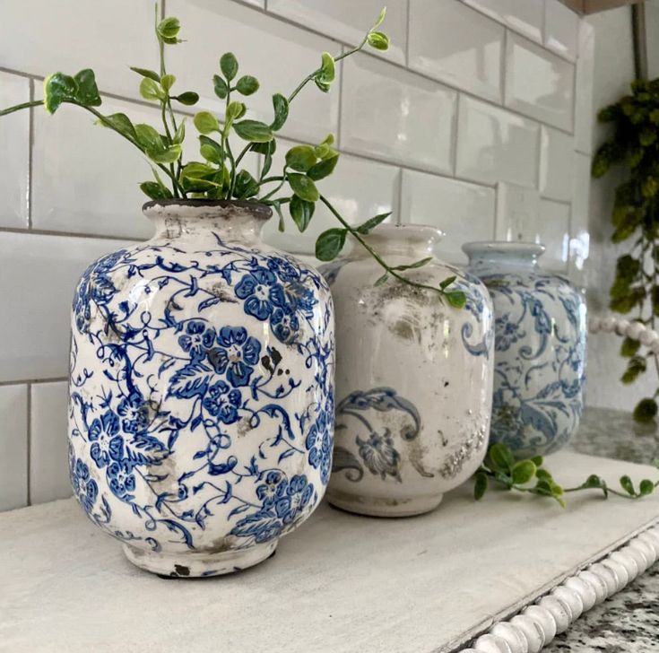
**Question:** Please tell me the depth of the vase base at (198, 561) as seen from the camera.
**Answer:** 63.7 centimetres

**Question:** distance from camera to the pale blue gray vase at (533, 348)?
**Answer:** 86.3 centimetres

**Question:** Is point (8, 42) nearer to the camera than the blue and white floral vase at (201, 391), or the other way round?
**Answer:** the blue and white floral vase at (201, 391)

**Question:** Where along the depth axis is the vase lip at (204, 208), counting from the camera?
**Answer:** 63.1 centimetres

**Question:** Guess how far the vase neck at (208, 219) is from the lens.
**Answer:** 63.4 centimetres

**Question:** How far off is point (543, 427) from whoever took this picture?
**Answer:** 87.4 centimetres

